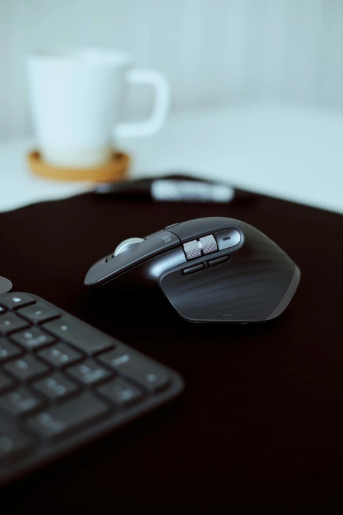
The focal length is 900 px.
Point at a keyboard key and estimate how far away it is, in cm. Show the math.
Location: (69, 416)
Edge pixels: (32, 429), (104, 404)
Span in the image = √((104 − 32)² + (429 − 404)²) = 76 px
Physical span ≈ 3.5 cm
Depth = focal length × physical span ÷ span in the image = 900 × 3.5 ÷ 76 = 41.4 cm
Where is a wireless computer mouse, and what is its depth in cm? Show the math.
Location: (207, 270)
Edge pixels: (96, 262), (297, 280)
Span in the image = √((297 − 96)² + (280 − 262)²) = 202 px
Physical span ≈ 11.5 cm
Depth = focal length × physical span ÷ span in the image = 900 × 11.5 ÷ 202 = 51.2 cm
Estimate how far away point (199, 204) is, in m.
0.718
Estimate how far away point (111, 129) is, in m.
0.803
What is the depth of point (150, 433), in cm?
43.0
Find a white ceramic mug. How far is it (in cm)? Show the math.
Location: (87, 104)
Edge pixels: (32, 115), (169, 89)
Span in the image = √((169 − 32)² + (115 − 89)²) = 139 px
Physical span ≈ 12.0 cm
Depth = focal length × physical span ÷ span in the image = 900 × 12.0 ÷ 139 = 77.7 cm
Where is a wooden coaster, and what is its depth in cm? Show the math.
Location: (81, 174)
Edge pixels: (30, 168), (127, 169)
Span in the image = √((127 − 30)² + (169 − 168)²) = 97 px
Physical span ≈ 8.5 cm
Depth = focal length × physical span ÷ span in the image = 900 × 8.5 ÷ 97 = 78.9 cm
